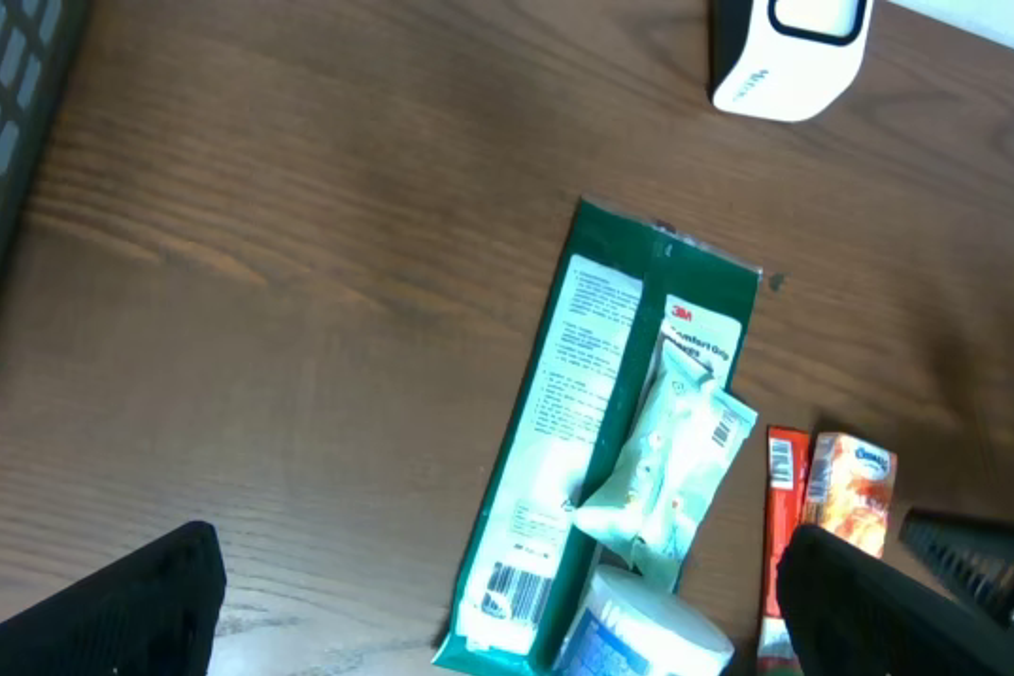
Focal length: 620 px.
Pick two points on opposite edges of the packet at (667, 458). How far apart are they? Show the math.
Real size ≈ 12.8 cm
Opposite edges: (621, 555), (709, 372)
Apparent size = sqrt((709 - 621)^2 + (555 - 372)^2) = 203 px
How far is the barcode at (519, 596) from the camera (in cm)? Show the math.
Real size ≈ 3.4 cm
Opposite edges: (488, 587), (542, 603)
Apparent size = sqrt((542 - 488)^2 + (603 - 587)^2) = 56 px
Depth = focal length * real size / apparent size = 620 * 3.4 / 56 = 37.6 cm
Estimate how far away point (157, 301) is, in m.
0.349
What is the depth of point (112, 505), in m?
0.330
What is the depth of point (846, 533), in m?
0.400
